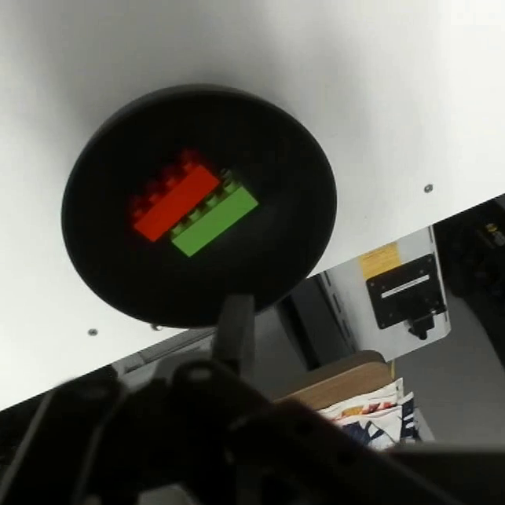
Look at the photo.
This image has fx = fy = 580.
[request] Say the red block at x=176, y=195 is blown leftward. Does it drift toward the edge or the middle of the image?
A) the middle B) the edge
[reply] B
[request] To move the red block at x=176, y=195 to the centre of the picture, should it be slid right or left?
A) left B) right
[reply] B
